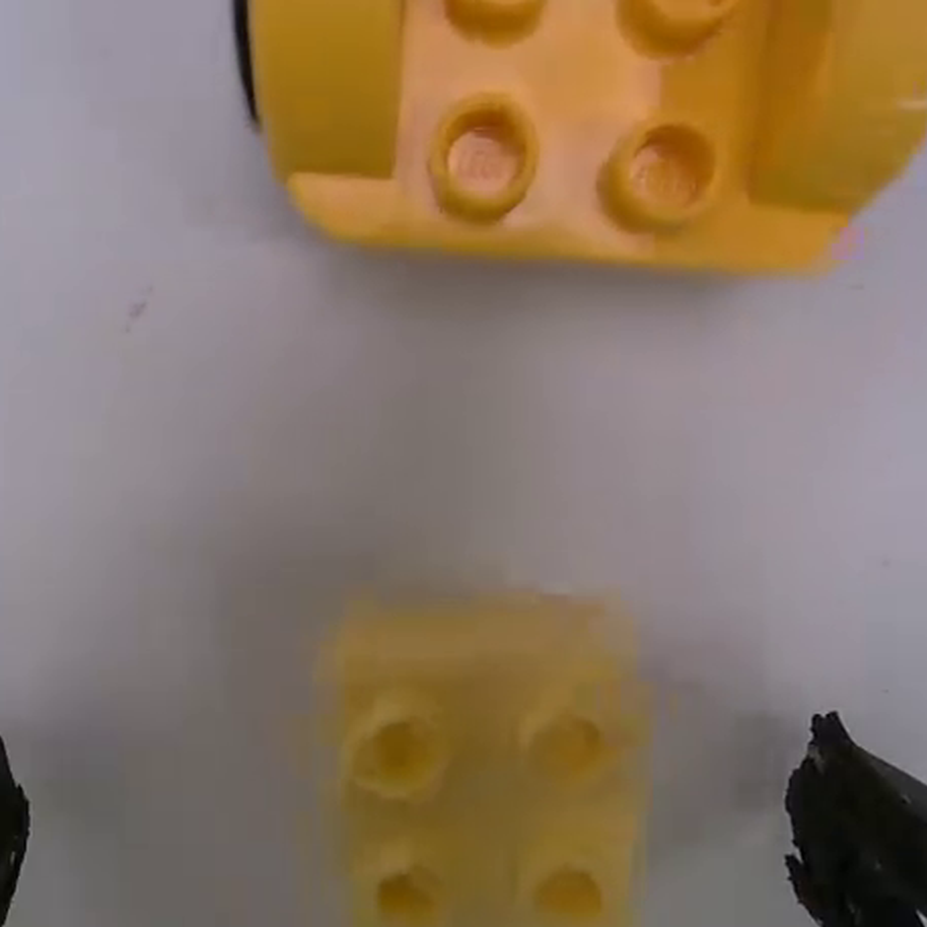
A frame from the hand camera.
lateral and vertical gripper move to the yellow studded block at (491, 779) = right: 0.010 m and up: 0.008 m
